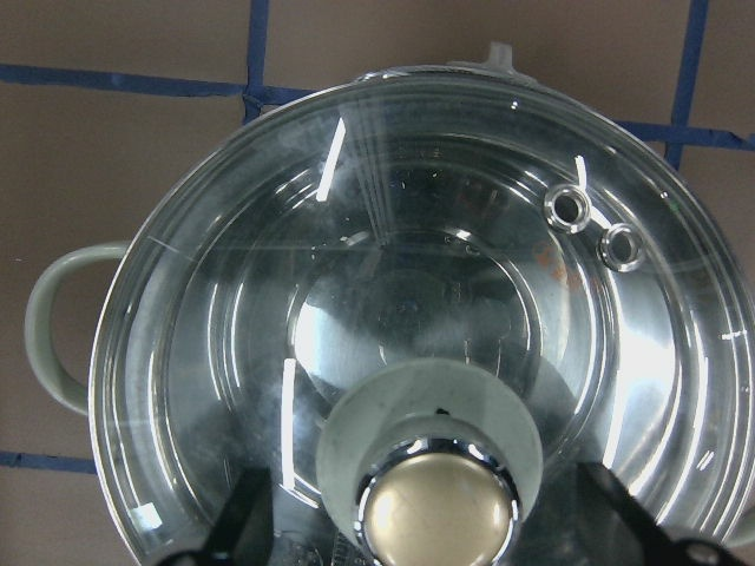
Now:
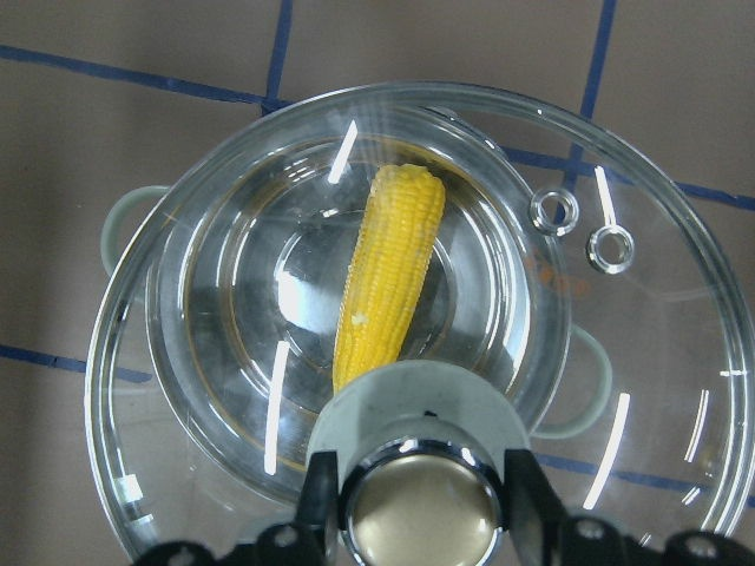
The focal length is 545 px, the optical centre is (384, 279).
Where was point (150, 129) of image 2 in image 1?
[96, 147]
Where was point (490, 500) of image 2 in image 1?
moved
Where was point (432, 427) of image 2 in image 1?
moved
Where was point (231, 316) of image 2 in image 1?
[234, 427]
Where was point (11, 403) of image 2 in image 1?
out of view
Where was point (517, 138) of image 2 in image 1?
[596, 106]
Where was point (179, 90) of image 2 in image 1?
[128, 89]
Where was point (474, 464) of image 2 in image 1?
moved
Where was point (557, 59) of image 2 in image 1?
out of view
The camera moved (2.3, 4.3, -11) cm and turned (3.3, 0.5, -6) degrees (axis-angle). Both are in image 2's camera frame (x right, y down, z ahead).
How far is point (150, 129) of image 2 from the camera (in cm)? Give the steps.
Match in image 1: (96, 147)
Lens distortion: small
Corrected for the turn = (96, 147) rotated by (-3.3, -0.5, 6) degrees = (108, 150)
Parallax in x = 108 - 150 = -42 px
Pixels from centre = 108 - 384 = -276 px
Depth = (focal length * move right - pixels from centre * move ahead) / parallax = (545 * 2.3 - (-276) * (-11)) / (-42) = (1253.5 - 3036) / (-42) = -1782.5 / (-42) = 42.4 cm
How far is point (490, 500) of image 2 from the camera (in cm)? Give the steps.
Match in image 1: it moved, so can't triangulate
Depth: about 13.8 cm
